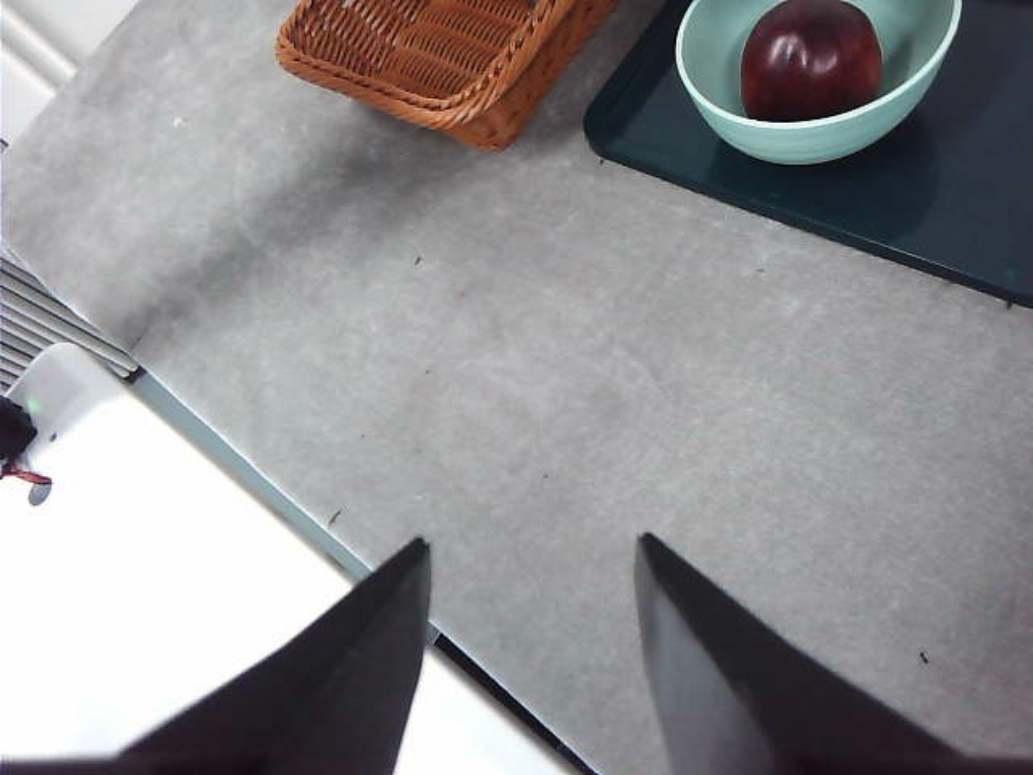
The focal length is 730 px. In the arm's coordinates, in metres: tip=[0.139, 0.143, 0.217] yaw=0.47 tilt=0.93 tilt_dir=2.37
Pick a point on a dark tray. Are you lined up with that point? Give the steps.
Dark tray: pixel (933, 201)
Going straight down, the gripper lands at: (730, 686)
Gap right in the picture ≈ 0.118 m
Gap up in the picture ≈ 0.201 m
Picture right, in the arm's axes = (cos(yaw), sin(yaw)) = (cos(0.47), sin(0.47)) = (0.892, 0.453)
Picture up, in the arm's axes = (-sin(yaw), cos(yaw)) = (-0.453, 0.892)
Move = gap right × picture right + gap up × picture up = 0.118 × (0.892, 0.453) + 0.201 × (-0.453, 0.892) = (0.014, 0.233) m
Target = tip + move = (0.139, 0.143) + (0.014, 0.233) = (0.153, 0.376) m
Distance to move = √(0.014² + 0.233²) = 0.233 m
Lined up (within 0.02 m)? 0.233 ≥ 0.02, so no
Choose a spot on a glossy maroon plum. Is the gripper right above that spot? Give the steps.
Glossy maroon plum: pixel (812, 57)
Going straight down, the gripper lands at: (730, 686)
Gap right in the picture ≈ 0.077 m
Gap up in the picture ≈ 0.249 m
Picture right, in the arm's axes = (cos(yaw), sin(yaw)) = (cos(0.47), sin(0.47)) = (0.892, 0.453)
Picture up, in the arm's axes = (-sin(yaw), cos(yaw)) = (-0.453, 0.892)
Move = gap right × picture right + gap up × picture up = 0.077 × (0.892, 0.453) + 0.249 × (-0.453, 0.892) = (-0.044, 0.257) m
Target = tip + move = (0.139, 0.143) + (-0.044, 0.257) = (0.095, 0.400) m
Distance to move = √((-0.044)² + 0.257²) = 0.261 m
Lined up (within 0.02 m)? 0.261 ≥ 0.02, so no
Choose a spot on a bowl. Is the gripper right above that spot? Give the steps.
Bowl: pixel (915, 31)
Going straight down, the gripper lands at: (730, 686)
Gap right in the picture ≈ 0.126 m
Gap up in the picture ≈ 0.275 m
Picture right, in the arm's axes = (cos(yaw), sin(yaw)) = (cos(0.47), sin(0.47)) = (0.892, 0.453)
Picture up, in the arm's axes = (-sin(yaw), cos(yaw)) = (-0.453, 0.892)
Move = gap right × picture right + gap up × picture up = 0.126 × (0.892, 0.453) + 0.275 × (-0.453, 0.892) = (-0.012, 0.302) m
Target = tip + move = (0.139, 0.143) + (-0.012, 0.302) = (0.127, 0.445) m
Distance to move = √((-0.012)² + 0.302²) = 0.302 m
Lined up (within 0.02 m)? 0.302 ≥ 0.02, so no
